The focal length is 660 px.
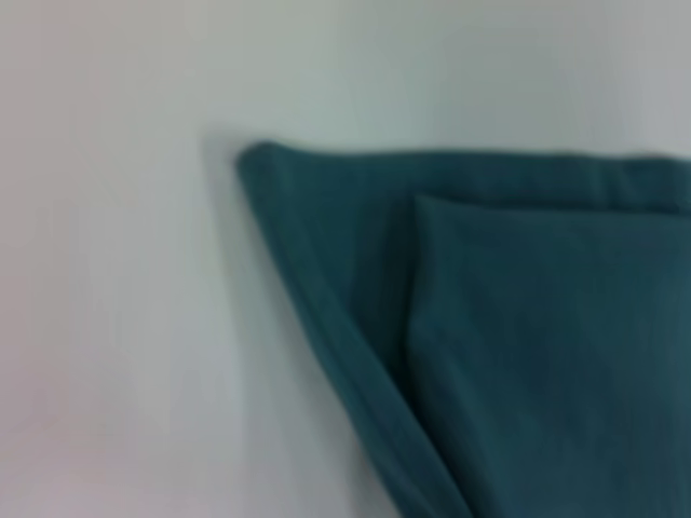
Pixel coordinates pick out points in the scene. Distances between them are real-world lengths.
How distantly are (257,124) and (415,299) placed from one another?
8.4 cm

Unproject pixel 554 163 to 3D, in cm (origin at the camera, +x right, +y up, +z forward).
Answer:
(9.4, 4.4, 28.9)

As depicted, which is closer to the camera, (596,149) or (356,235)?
(356,235)

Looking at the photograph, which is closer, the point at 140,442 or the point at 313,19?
the point at 140,442

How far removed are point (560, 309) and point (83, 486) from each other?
0.599ft

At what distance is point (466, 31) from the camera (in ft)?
0.941

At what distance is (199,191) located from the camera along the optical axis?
219 mm

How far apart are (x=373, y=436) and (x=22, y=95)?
0.154 m

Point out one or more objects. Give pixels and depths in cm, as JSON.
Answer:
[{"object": "shirt", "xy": [518, 345], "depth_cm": 25.0}]

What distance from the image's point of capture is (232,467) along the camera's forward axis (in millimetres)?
204

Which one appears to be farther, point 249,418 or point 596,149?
point 596,149

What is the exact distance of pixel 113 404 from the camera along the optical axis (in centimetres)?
19.3

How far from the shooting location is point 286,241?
22.3 cm

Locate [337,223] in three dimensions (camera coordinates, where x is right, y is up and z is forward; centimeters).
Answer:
(0.0, 1.4, 23.5)

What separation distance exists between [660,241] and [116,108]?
0.769ft

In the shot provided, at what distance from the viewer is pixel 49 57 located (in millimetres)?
207

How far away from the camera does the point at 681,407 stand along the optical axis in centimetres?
27.8

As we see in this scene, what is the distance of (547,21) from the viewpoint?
31.1 cm
